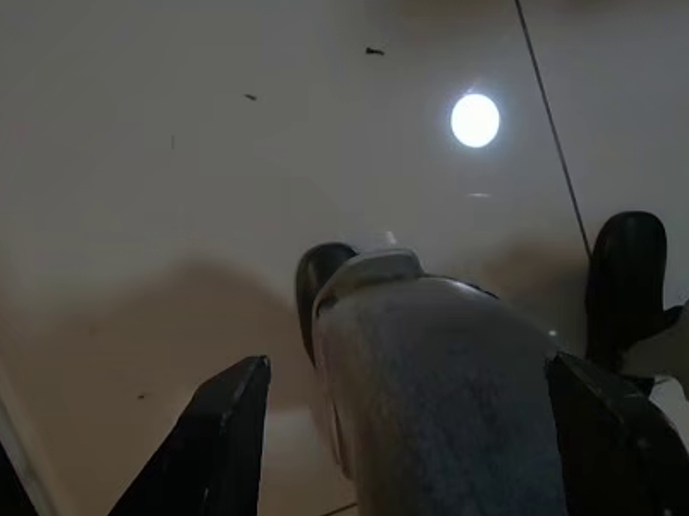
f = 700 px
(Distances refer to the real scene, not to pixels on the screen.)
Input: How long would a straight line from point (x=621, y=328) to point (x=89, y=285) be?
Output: Roughly 479 millimetres
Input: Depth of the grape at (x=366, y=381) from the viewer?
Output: Not in this picture
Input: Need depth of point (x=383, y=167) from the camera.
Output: Roughly 628 millimetres
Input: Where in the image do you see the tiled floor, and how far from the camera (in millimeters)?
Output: (x=158, y=126), 604 millimetres
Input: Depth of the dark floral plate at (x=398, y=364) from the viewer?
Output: Not in view
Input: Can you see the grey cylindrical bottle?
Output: Yep
